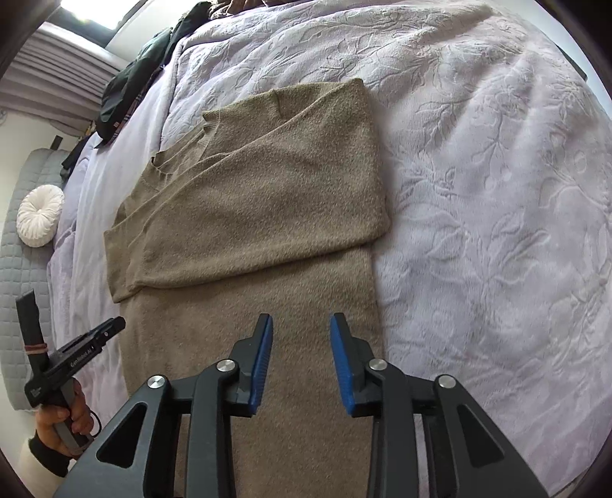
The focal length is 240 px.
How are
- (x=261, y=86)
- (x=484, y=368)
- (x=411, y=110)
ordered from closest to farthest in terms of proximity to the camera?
(x=484, y=368), (x=411, y=110), (x=261, y=86)

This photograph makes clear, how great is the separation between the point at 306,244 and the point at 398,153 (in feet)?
0.316

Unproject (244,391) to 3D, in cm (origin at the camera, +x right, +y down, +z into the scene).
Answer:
(-1.9, 4.4, 6.9)

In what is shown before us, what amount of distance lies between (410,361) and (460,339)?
0.035 meters

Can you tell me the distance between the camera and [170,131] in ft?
0.921

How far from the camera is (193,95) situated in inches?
11.11

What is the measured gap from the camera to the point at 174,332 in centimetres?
21.0

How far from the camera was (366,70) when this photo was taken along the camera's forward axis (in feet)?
0.524

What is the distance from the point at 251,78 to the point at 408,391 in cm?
31.3

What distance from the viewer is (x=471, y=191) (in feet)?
0.410

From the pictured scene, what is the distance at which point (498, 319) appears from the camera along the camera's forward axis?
104 mm

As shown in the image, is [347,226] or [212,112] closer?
[347,226]

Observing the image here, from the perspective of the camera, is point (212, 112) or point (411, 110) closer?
point (411, 110)

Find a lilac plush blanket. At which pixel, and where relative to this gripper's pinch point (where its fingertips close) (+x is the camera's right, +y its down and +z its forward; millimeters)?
(497, 191), offset (132, -84, -15)

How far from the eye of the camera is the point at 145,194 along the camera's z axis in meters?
0.270

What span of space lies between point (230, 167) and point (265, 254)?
0.095 meters

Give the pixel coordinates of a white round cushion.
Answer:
[39,214]

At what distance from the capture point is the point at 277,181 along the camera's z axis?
0.183 m

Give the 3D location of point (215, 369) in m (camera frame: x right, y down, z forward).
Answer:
(-0.031, 0.039, 0.074)
